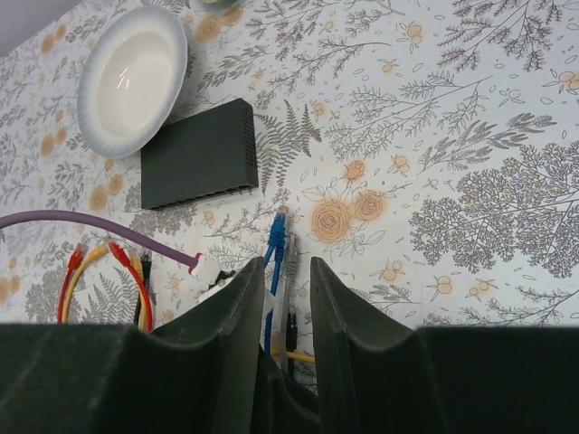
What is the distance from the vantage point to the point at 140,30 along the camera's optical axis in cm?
47.6

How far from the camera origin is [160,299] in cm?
44.4

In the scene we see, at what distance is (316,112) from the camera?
378 millimetres

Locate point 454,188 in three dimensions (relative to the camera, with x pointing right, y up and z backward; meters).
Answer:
(0.144, 0.028, -0.309)

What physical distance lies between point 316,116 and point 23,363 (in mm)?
371

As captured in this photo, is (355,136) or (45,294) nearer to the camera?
(355,136)

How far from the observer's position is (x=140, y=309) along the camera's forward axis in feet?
1.461

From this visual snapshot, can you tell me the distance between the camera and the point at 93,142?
481 millimetres

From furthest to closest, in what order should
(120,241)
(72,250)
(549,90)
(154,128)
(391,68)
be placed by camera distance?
1. (72,250)
2. (120,241)
3. (154,128)
4. (391,68)
5. (549,90)

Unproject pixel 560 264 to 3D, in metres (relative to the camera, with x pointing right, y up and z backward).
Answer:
(0.207, -0.033, -0.269)

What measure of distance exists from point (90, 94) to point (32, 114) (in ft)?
0.737

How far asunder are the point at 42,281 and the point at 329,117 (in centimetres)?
51.8

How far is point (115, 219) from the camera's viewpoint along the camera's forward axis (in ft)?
1.639

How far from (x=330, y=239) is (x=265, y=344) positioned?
0.402 feet

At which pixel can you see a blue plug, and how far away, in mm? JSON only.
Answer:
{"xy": [280, 220], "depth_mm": 364}

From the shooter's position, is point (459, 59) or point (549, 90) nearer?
point (549, 90)

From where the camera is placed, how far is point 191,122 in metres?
0.423

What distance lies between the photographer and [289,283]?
36.7cm

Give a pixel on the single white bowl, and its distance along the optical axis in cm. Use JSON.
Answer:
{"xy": [134, 80], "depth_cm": 50.1}
